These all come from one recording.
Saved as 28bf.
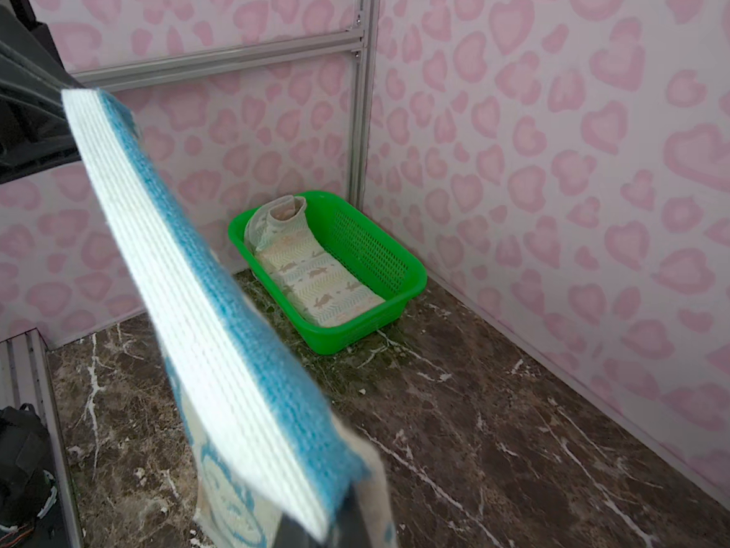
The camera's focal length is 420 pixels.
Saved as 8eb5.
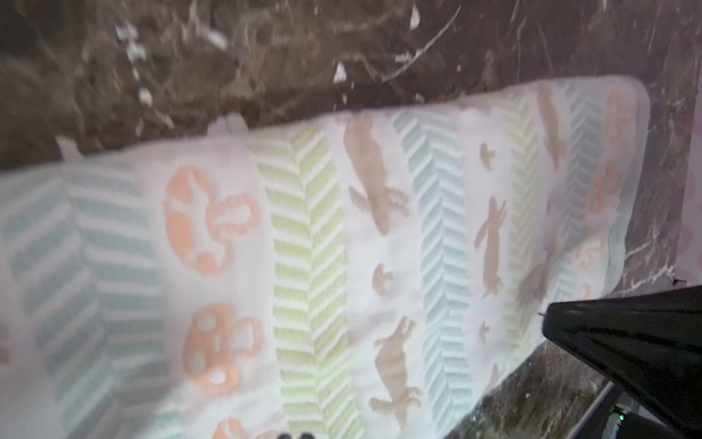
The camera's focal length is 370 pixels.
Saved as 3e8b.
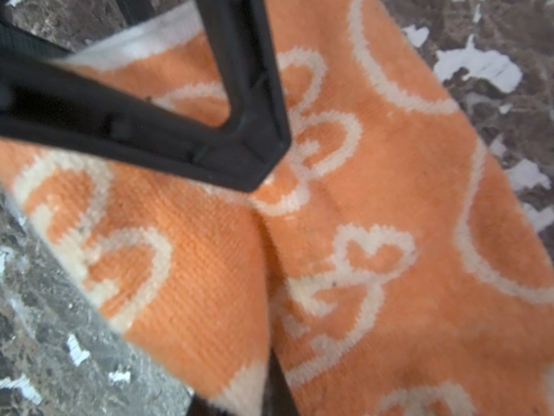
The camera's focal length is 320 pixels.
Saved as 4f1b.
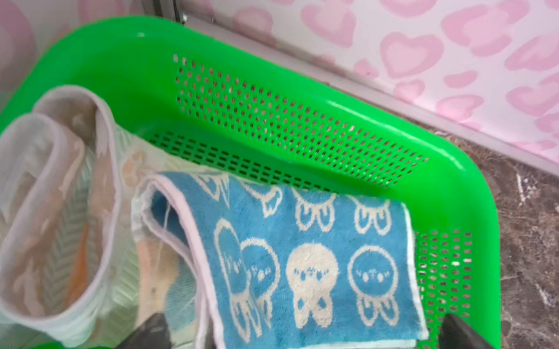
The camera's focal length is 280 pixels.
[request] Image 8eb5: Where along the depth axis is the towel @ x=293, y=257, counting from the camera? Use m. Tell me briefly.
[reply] Looks like 0.117 metres.
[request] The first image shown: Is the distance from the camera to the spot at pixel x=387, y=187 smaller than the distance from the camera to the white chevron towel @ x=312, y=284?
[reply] No
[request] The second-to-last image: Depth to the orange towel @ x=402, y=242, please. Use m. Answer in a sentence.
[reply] The orange towel @ x=402, y=242 sits about 0.105 metres away.
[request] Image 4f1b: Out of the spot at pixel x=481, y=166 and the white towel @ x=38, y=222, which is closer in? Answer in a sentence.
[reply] The nearer one is the white towel @ x=38, y=222.
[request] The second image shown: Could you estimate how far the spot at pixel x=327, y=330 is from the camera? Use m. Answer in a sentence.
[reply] The depth is 0.130 metres.
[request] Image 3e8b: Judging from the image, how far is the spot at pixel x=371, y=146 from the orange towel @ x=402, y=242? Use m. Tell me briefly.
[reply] approx 0.030 metres
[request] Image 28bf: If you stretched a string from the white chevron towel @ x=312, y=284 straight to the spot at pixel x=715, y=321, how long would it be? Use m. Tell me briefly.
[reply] Somewhere around 0.583 metres.
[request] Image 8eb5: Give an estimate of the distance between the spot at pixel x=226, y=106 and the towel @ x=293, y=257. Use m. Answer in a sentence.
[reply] That's roughly 0.055 metres.
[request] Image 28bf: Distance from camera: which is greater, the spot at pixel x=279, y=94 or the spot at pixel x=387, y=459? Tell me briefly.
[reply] Farther: the spot at pixel x=279, y=94
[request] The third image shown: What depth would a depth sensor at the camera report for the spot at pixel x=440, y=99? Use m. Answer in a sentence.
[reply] The depth is 0.113 metres.
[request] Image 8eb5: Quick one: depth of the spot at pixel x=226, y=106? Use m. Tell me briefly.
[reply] About 0.125 metres.
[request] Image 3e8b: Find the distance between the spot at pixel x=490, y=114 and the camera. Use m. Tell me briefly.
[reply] 0.122 metres or so.
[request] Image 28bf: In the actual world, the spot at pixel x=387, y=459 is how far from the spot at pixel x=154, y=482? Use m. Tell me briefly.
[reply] Around 0.322 metres, point to point.
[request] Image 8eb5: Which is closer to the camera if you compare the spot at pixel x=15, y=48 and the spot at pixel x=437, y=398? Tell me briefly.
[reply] Looks like the spot at pixel x=15, y=48.
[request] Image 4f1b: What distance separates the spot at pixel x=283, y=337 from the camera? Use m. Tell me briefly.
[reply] Estimated at 0.239 metres.
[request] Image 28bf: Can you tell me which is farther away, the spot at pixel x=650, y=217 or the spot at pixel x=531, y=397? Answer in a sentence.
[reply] The spot at pixel x=531, y=397 is farther.
